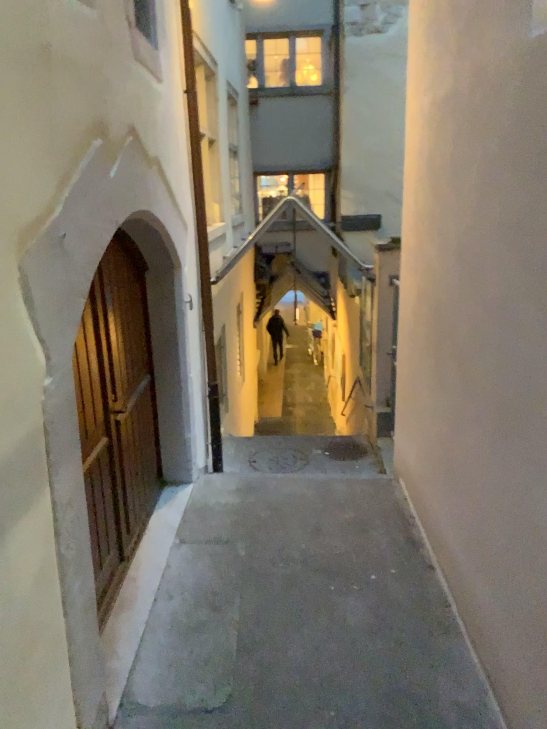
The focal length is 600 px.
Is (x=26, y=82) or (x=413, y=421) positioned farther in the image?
(x=413, y=421)

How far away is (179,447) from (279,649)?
2186mm

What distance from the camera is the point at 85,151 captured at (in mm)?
2312

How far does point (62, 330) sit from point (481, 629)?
7.37 ft

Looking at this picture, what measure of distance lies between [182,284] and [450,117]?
2330 mm

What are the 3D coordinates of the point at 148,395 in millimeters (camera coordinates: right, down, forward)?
(-968, 307, 4668)

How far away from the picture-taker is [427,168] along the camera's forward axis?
3734 mm

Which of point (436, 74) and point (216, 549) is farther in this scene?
point (216, 549)

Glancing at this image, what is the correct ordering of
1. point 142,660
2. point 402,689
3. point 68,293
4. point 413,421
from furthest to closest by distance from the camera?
point 413,421 > point 142,660 > point 402,689 > point 68,293

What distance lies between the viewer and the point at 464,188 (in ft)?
9.68

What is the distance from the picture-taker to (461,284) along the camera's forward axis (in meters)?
3.03

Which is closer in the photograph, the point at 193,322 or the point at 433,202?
the point at 433,202

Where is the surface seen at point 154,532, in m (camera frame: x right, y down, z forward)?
(-0.83, 1.23, 4.18)

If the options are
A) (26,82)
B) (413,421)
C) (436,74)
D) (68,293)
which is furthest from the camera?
(413,421)

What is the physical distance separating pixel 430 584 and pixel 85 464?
82.9 inches

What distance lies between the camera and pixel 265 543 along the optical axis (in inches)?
157

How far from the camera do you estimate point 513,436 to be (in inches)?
93.0

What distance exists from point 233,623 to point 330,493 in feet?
5.62

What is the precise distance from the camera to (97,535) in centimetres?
327

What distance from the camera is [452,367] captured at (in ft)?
10.6

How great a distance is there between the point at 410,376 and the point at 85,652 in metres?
3.00

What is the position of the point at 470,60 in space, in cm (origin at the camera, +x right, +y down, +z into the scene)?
(92, -138, 278)

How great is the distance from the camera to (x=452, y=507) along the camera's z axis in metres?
3.26
